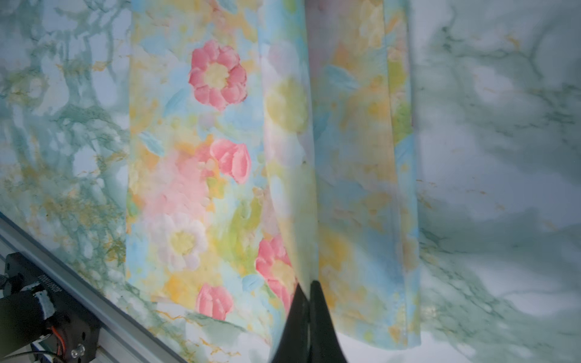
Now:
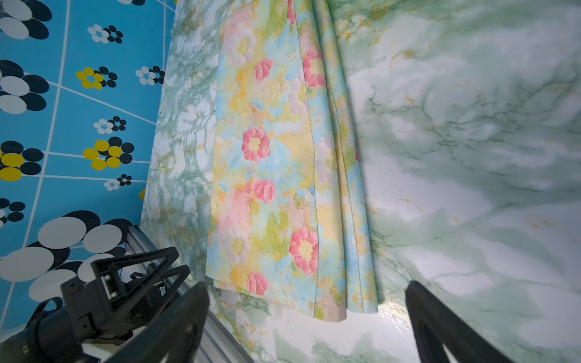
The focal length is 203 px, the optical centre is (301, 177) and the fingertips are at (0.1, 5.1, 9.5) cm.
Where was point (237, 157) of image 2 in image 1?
[181, 95]
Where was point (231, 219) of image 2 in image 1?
[171, 200]
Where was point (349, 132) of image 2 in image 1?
[408, 79]
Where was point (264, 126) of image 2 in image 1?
[237, 46]
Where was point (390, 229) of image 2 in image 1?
[449, 230]
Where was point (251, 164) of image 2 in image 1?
[210, 112]
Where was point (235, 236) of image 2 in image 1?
[179, 228]
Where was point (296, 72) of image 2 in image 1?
out of view
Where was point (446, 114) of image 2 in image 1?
[567, 73]
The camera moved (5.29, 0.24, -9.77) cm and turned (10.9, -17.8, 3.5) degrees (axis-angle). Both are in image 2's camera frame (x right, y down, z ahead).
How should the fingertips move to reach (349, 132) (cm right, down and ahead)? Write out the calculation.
In image 1: (408, 79)
Lens distortion: small
Corrected for the turn = (408, 79) rotated by (-10.9, 17.8, -3.5) degrees = (486, 97)
Disparity in x = 486 - 349 = 137 px
Pixels from centre = 486 - 301 = 185 px
Depth = (focal length · move right - pixels from centre · move ahead) / disparity = (203 · 5.29 - 185 · (-9.77)) / 137 = (1073.87 - (-1807.45)) / 137 = 2881.32 / 137 = 21.0 cm
Right of the camera ≈ 5.0 cm
Down from the camera ≈ -4.3 cm
Offset = (right, down, depth) - fingertips = (5.0, -4.3, 21.0) - (0.1, 5.1, 9.5) = (4.9, -9.4, 11.5) cm
Would the fingertips close on that exact spot? no
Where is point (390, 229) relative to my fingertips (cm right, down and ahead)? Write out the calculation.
In image 1: (449, 230)
Lens distortion: small
Corrected for the turn = (449, 230) rotated by (-10.9, 17.8, -3.5) degrees = (609, 289)
Disparity in x = 609 - 390 = 219 px
Pixels from centre = 609 - 301 = 308 px
Depth = (focal length · move right - pixels from centre · move ahead) / disparity = (203 · 5.29 - 308 · (-9.77)) / 219 = (1073.87 - (-3009.16)) / 219 = 4083.03 / 219 = 18.6 cm
Right of the camera ≈ 8.1 cm
Down from the camera ≈ 4.5 cm
Offset = (right, down, depth) - fingertips = (8.1, 4.5, 18.6) - (0.1, 5.1, 9.5) = (8.0, -0.6, 9.1) cm
Would the fingertips close on that exact spot? no
